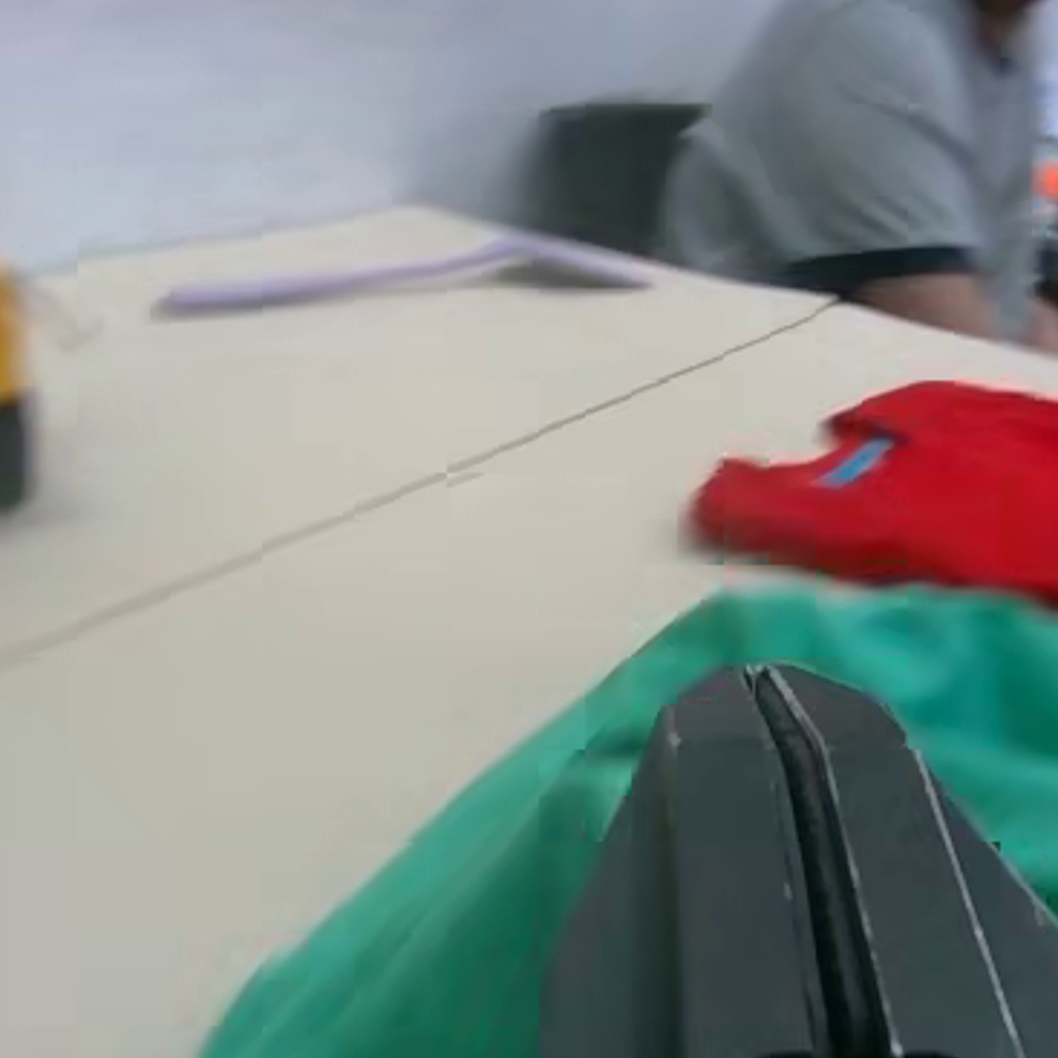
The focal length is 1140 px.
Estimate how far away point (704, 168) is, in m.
1.022
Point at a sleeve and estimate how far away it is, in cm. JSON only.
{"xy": [872, 185], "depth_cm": 92.2}
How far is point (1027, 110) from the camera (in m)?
1.010
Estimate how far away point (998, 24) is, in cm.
97.0
